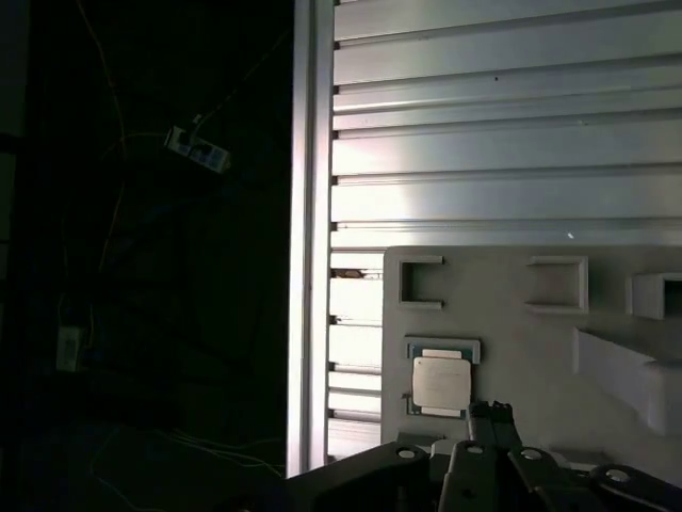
(1) Less than 700 millimeters from the camera: is that where the ribbed aluminium table near <501, 139> is? Write 1 for yes and 0 for no.
Solution: 1
(2) Please tell me the depth of the pale grey fixture plate near <513, 320> as seen from the camera. (in mm)
Solution: about 318 millimeters
(3) How far does the camera sit from the power strip near <197, 149> (mm)?
Solution: about 1304 millimeters
(4) Which is closest to the camera between the spot at <156, 93> and the cpu near <441, 383>?
Solution: the cpu near <441, 383>
(5) Measure the straight-line distance from the pale grey fixture plate near <513, 320> to the ribbed aluminium table near <501, 139>. (in mm)
Solution: about 141 millimeters
(6) I'm trying to figure out if the spot at <475, 388> or the spot at <123, 117> is closer to the camera. Which?
Solution: the spot at <475, 388>
(7) Along the optical axis, what's the offset from the spot at <438, 166> to the spot at <32, 488> (mm)?
Solution: about 1122 millimeters
